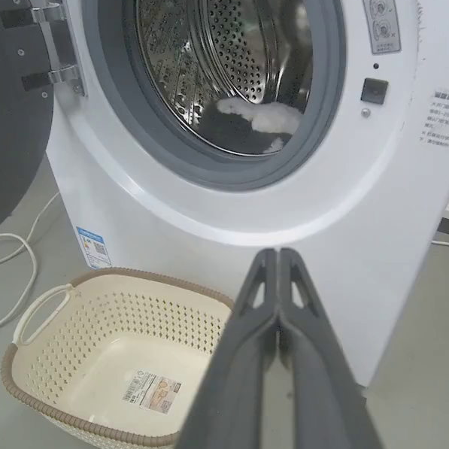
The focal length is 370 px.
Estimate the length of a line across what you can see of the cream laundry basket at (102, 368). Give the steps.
Real size: about 25.6 cm
Opposite edges: (74, 434), (143, 272)
Size in the image = sqrt((143 - 74)^2 + (434 - 272)^2) = 176 px
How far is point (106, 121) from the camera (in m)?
0.540
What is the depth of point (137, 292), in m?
0.629
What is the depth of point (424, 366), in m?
0.669
